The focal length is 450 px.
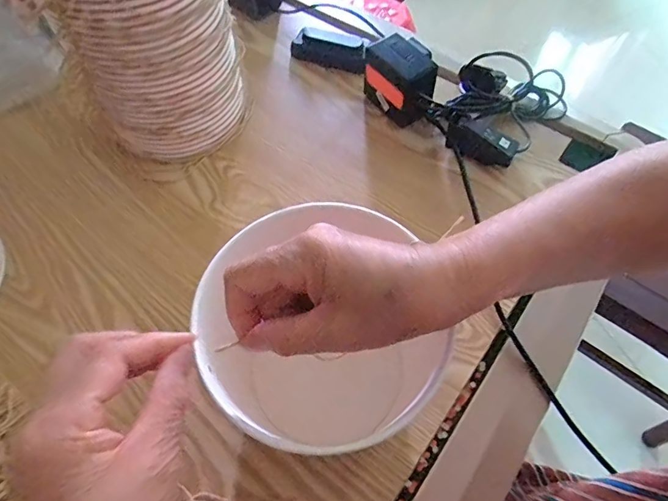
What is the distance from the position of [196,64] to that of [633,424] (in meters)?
1.272

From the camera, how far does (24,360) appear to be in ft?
1.329

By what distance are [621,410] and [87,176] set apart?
1.274 metres

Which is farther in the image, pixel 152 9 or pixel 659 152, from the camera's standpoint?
pixel 152 9

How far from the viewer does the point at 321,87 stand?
1.919 feet

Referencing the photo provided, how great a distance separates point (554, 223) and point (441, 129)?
29.5 centimetres

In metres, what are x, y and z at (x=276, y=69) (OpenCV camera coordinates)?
(-0.076, -0.242, 0.601)

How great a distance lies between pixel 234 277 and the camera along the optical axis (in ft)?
0.785

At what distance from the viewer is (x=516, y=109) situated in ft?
1.725

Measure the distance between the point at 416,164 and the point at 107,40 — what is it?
0.330 metres

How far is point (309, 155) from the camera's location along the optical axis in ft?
1.717

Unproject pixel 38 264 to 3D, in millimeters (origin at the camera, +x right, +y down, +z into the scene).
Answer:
(-295, 14, 449)

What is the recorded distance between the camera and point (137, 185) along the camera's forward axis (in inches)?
19.66

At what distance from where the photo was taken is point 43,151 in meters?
0.527

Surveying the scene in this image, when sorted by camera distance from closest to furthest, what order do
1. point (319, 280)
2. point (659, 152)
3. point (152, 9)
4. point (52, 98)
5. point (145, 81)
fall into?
point (319, 280) < point (659, 152) < point (152, 9) < point (145, 81) < point (52, 98)

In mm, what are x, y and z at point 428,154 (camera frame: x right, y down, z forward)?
(110, -111, 524)

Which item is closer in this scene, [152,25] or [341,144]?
[152,25]

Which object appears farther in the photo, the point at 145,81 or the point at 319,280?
the point at 145,81

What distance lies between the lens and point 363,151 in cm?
52.6

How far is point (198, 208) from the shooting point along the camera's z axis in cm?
48.6

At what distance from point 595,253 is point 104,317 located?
40.1 cm

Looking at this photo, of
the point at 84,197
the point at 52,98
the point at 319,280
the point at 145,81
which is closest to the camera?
the point at 319,280

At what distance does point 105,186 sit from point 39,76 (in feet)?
0.672
